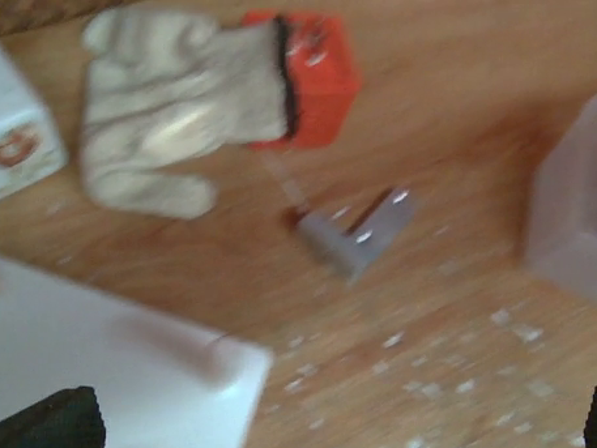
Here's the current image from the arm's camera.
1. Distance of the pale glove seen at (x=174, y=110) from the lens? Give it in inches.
Approx. 10.8 in
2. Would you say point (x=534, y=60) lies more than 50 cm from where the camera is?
No
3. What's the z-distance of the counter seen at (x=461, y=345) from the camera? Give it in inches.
Approx. 11.6 in
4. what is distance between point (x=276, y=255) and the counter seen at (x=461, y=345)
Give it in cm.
Approx. 12.3 cm
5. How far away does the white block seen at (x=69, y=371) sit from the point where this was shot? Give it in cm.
Approx. 24.5 cm
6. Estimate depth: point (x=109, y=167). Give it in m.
Approx. 0.272 m
